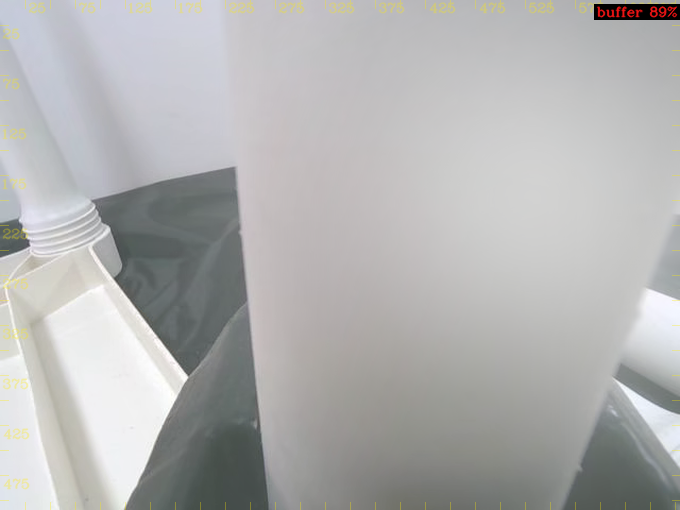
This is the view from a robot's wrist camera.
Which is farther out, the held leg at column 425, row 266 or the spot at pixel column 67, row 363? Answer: the spot at pixel column 67, row 363
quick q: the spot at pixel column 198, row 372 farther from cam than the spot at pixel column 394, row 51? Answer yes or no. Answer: yes
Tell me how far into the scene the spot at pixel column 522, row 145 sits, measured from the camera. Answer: 4.2 centimeters
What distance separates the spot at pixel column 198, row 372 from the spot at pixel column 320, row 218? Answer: 3.6 centimeters
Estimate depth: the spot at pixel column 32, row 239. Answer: 35.2 centimeters
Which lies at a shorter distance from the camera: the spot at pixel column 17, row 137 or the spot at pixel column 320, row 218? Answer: the spot at pixel column 320, row 218
